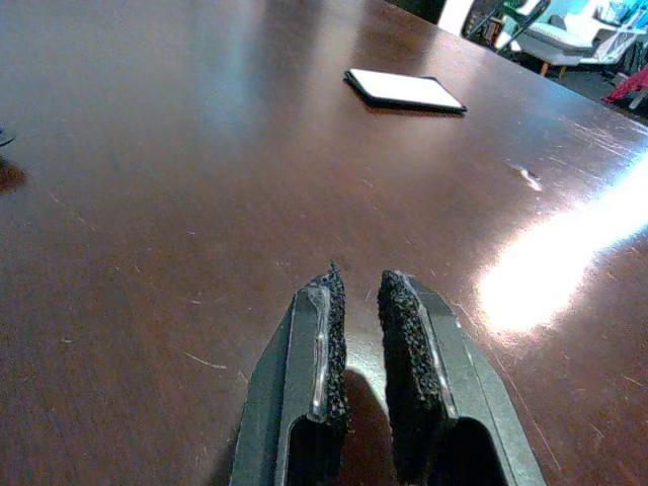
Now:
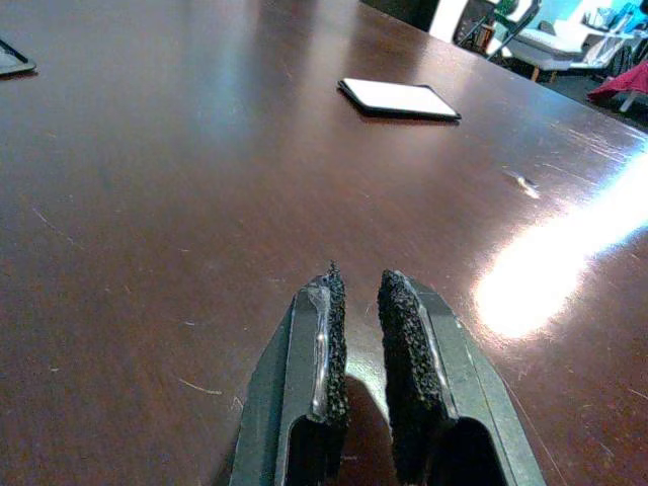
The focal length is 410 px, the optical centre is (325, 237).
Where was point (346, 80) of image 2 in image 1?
[353, 71]
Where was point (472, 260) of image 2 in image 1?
[473, 249]
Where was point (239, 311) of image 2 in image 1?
[244, 291]
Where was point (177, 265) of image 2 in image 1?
[185, 247]
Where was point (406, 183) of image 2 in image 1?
[410, 173]
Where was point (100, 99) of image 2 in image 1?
[110, 85]
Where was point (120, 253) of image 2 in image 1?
[130, 234]
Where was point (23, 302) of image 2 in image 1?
[37, 277]
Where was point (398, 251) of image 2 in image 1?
[400, 238]
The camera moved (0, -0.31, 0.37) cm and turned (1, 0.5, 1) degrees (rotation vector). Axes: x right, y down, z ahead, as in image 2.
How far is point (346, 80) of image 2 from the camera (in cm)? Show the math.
In image 1: (353, 71)
Lens distortion: small
With the camera's turn undone = (353, 71) rotated by (-1, -0.5, -1) degrees = (346, 79)
Parallax in y = 79 − 80 = -1 px, too small to triangulate
Depth by eye ≈ 33.7 cm
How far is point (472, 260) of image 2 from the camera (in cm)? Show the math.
In image 1: (473, 249)
Lens distortion: small
With the camera's turn undone = (473, 249) rotated by (-1, -0.5, -1) degrees = (469, 254)
Parallax in y = 254 − 260 = -6 px, too small to triangulate
Depth by eye ≈ 18.7 cm
